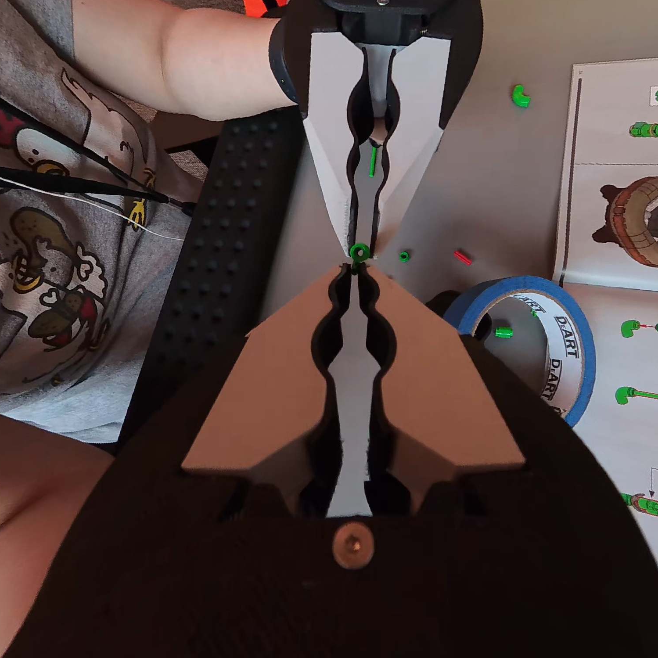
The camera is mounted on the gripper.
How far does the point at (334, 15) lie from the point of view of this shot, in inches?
That's 5.9 in.
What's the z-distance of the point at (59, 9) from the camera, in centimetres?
Its depth is about 30.3 cm.
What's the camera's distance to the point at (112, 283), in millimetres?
357 mm.
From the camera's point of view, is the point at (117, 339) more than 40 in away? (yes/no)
no
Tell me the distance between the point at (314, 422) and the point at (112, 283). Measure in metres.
I get 0.353 m.
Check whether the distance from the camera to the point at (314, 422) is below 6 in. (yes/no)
yes
